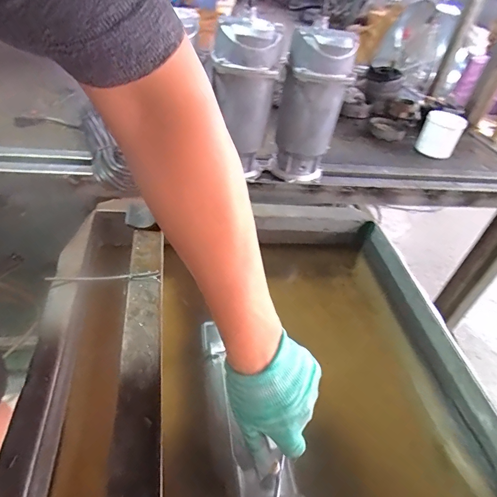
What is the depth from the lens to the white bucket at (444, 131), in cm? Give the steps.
Edge pixels: (449, 112), (430, 157)
True size across the view ≈ 14.1 cm
Apparent size = √((449 − 430)² + (157 − 112)²) = 49 px
Focal length ≈ 370 px
Distance = focal length × true size / apparent size = 370 × 14.1 / 49 = 106.5 cm
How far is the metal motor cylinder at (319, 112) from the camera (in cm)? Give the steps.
Edge pixels: (327, 27), (297, 182)
True size across the view ≈ 32.9 cm
Apparent size = √((327 − 297)² + (182 − 27)²) = 158 px
Distance = focal length × true size / apparent size = 370 × 32.9 / 158 = 77.0 cm
